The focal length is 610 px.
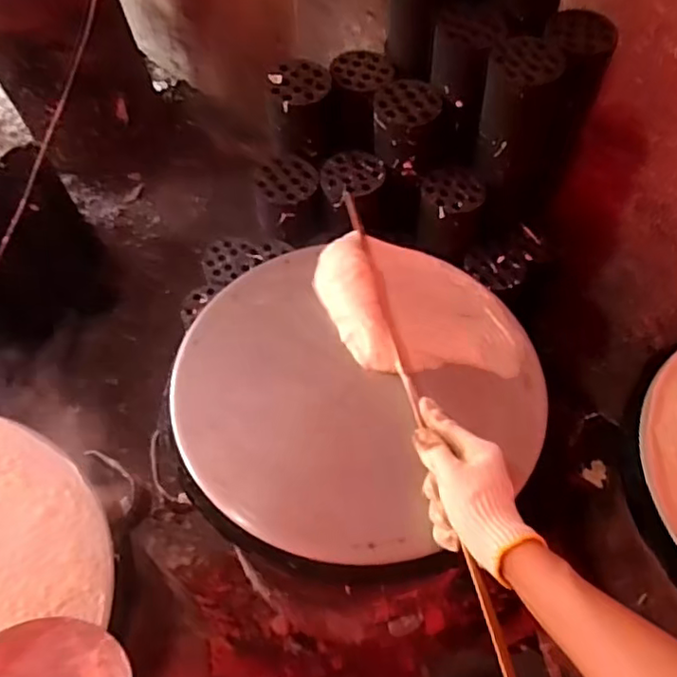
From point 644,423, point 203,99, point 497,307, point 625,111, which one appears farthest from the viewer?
point 203,99

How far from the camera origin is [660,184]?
3.657 ft

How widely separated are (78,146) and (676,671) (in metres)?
1.884

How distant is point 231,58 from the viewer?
184.1cm

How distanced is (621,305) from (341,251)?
91.1 cm

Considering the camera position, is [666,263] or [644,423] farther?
[666,263]

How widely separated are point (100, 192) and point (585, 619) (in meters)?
1.803

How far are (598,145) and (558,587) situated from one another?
1.005 m

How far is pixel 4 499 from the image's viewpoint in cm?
56.2

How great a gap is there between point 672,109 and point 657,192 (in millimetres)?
151

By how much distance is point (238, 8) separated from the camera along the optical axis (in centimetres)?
168.4

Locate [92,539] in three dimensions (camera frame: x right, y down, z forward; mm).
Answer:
(-214, 178, 539)

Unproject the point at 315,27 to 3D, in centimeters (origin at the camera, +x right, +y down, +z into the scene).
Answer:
(-4.6, -71.2, 150.5)

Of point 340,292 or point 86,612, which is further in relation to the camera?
point 340,292

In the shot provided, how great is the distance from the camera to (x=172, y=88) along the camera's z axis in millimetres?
2061

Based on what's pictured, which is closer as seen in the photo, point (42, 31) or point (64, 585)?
point (64, 585)

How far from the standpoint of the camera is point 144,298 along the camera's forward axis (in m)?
1.736

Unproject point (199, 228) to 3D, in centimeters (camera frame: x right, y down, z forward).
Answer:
(-38.5, -30.3, 180.1)

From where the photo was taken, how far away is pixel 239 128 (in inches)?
79.85

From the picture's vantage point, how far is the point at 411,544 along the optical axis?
51.4 cm

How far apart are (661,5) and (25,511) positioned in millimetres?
1103

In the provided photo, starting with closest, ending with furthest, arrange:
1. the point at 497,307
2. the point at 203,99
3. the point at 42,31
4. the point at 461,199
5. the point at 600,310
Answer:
1. the point at 497,307
2. the point at 461,199
3. the point at 600,310
4. the point at 42,31
5. the point at 203,99

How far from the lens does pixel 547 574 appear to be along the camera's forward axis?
1.312 feet
